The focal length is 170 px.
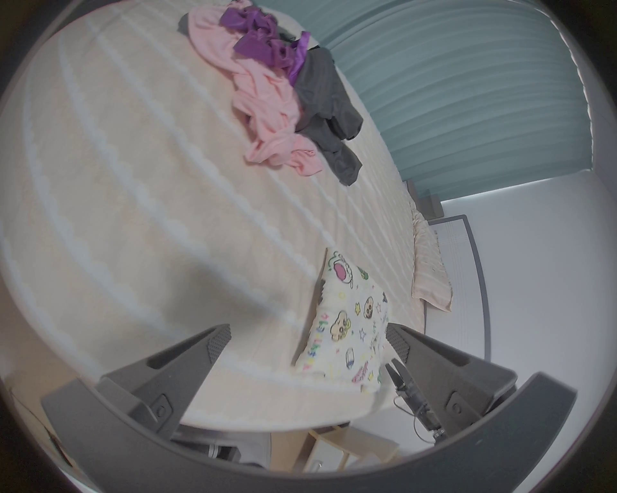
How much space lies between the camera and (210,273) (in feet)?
0.504

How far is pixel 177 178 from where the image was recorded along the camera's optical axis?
0.455 ft

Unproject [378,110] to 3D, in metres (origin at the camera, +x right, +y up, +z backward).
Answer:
(0.577, 1.116, -1.058)

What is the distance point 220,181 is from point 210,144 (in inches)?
2.08

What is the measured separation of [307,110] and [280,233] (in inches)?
7.77

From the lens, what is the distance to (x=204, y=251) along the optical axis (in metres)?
0.153

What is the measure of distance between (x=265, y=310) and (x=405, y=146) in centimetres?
167.8

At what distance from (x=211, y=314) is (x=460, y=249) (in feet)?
5.130

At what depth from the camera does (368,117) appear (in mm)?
838

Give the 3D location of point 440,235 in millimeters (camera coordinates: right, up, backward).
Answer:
(1154, 96, -1220)

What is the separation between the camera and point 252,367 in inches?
6.38

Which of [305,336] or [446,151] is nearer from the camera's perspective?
[305,336]

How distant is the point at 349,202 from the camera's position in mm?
388

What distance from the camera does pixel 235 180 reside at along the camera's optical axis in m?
0.190

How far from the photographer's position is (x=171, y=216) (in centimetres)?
13.2

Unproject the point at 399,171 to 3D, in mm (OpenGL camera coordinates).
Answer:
(912, 751, -1449)

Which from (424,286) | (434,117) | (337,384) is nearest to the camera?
(337,384)

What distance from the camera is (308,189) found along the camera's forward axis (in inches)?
11.40

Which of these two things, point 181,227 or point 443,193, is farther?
point 443,193

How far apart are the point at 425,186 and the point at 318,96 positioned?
1.780 metres

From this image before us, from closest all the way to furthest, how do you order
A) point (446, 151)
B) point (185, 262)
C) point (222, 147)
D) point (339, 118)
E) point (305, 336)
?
point (185, 262) < point (222, 147) < point (305, 336) < point (339, 118) < point (446, 151)

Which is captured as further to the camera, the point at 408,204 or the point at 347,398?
the point at 408,204

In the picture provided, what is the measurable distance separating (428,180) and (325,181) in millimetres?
1674
